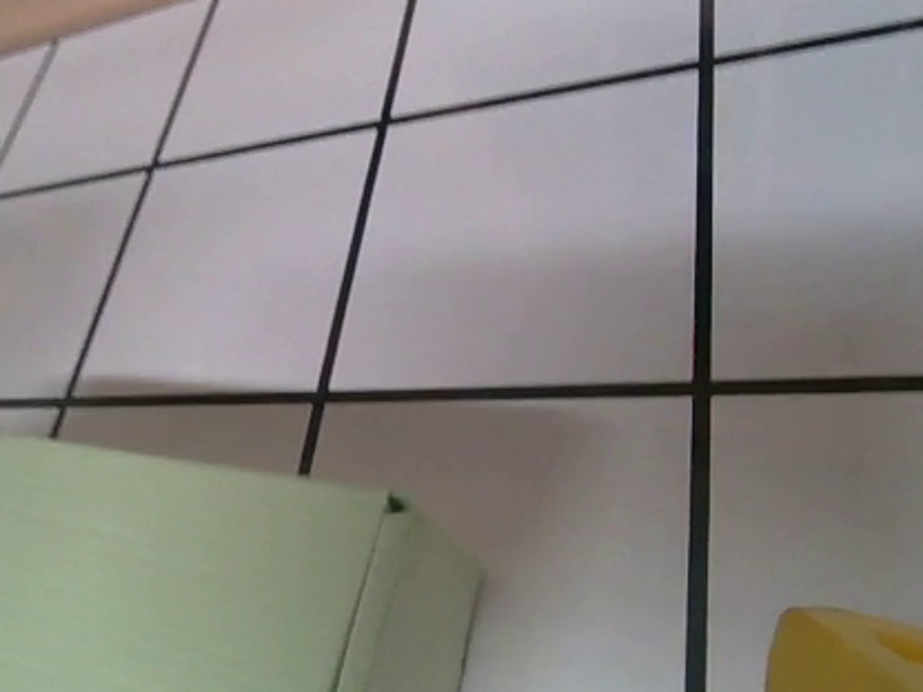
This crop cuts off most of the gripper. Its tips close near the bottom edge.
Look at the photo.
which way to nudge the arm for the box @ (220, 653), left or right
Looks like left.
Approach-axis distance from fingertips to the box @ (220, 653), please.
Around 5.5 cm forward.
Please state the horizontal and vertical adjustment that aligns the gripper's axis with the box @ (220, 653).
You'd move 2.6 cm left and 5.6 cm down.
